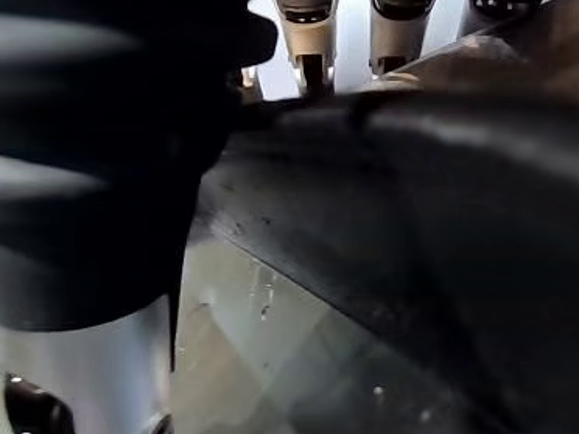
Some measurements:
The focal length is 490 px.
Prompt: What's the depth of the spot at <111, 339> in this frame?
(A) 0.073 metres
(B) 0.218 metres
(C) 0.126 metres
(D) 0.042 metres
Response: A

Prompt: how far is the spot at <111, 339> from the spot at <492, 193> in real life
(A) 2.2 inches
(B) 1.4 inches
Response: A

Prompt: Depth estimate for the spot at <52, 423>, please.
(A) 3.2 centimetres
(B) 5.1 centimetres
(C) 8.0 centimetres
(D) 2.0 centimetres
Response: C

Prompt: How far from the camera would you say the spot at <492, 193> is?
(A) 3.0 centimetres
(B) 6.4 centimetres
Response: B

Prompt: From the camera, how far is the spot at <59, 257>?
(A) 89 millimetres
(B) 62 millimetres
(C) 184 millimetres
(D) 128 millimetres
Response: B

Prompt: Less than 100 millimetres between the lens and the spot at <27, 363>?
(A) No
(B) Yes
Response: B

